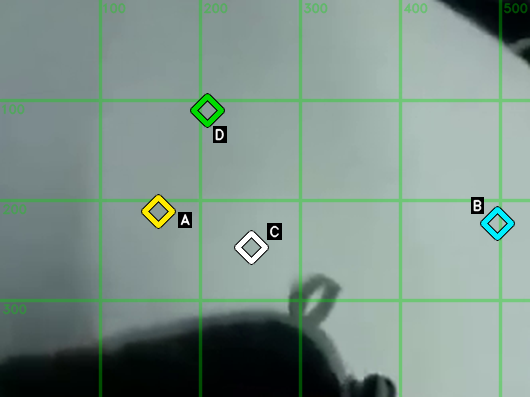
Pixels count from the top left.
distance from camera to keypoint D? ~210 mm
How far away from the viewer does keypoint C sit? ~190 mm
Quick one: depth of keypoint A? ~179 mm
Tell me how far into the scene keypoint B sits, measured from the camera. ~286 mm
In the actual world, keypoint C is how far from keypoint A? ~56 mm
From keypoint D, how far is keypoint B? ~293 mm
